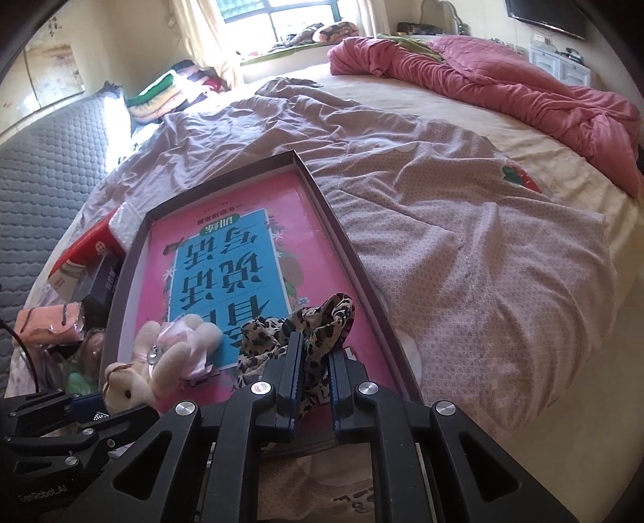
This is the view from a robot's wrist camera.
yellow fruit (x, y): not in view
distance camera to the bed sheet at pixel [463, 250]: 18 centimetres
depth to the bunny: 11 centimetres
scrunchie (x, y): [317, 317]
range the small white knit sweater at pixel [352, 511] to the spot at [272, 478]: not in frame
